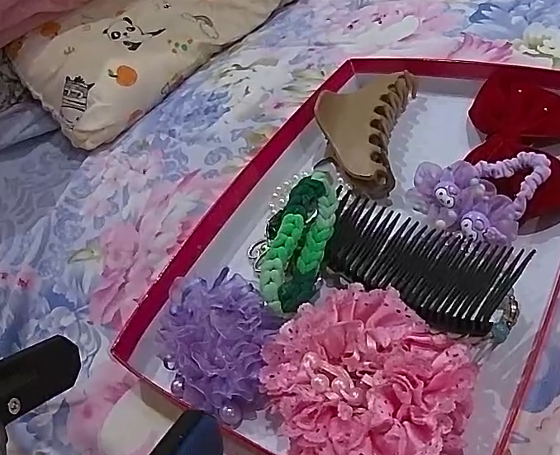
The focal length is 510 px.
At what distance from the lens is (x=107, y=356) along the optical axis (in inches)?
12.26

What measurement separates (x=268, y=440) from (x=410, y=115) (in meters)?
0.245

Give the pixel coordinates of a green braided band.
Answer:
(297,239)

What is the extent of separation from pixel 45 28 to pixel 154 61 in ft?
0.532

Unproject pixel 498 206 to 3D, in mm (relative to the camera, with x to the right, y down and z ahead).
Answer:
(109, -12, 239)

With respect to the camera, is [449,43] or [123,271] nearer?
[123,271]

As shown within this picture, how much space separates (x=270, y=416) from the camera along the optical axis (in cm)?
23.4

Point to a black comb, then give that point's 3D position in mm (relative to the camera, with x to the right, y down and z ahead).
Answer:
[424, 263], at (68, 17, 233)

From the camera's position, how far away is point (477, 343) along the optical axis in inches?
8.56

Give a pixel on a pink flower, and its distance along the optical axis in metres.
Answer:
[371, 386], 0.191 metres

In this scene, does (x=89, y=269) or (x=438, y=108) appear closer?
(x=438, y=108)

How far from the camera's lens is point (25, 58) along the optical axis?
53.3 centimetres

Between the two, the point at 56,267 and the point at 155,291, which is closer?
the point at 155,291

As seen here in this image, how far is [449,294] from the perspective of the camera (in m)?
0.212

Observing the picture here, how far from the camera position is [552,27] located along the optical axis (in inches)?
14.64

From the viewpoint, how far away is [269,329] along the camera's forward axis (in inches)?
9.61

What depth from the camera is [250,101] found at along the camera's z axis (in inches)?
17.87

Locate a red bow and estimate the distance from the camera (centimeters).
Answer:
(528, 113), 28.8 centimeters

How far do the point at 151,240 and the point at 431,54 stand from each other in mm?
271

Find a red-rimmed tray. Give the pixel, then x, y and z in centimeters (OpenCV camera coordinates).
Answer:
(531, 289), at (12.1, 3.0, 22.5)

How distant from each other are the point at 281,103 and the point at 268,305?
0.235 meters

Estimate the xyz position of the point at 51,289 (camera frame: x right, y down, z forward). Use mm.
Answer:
(-192, 45, 390)
